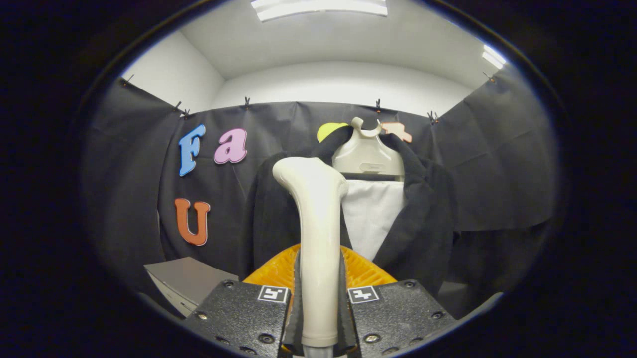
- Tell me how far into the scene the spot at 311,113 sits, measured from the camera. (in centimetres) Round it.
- 79 cm
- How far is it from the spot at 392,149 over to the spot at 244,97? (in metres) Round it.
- 1.37 m
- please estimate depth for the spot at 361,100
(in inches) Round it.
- 35 in
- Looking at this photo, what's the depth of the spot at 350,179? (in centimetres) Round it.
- 26 cm
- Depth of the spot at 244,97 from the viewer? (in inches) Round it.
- 42 in
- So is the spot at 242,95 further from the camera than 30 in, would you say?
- Yes
